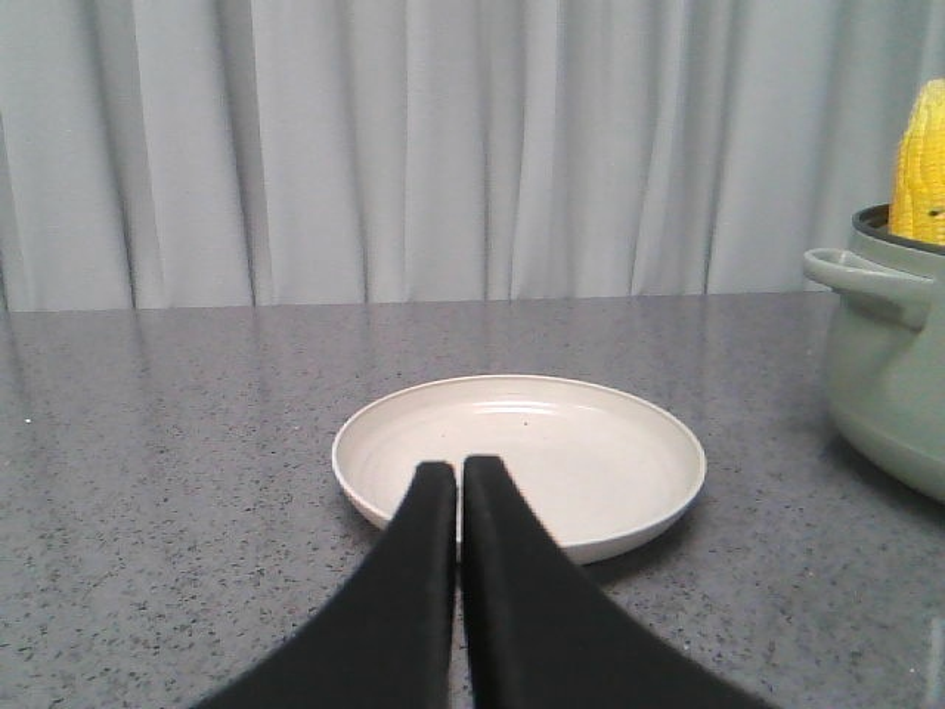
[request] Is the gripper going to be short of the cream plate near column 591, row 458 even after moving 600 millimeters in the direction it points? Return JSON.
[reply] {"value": false}
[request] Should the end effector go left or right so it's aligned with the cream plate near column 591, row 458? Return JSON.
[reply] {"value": "right"}
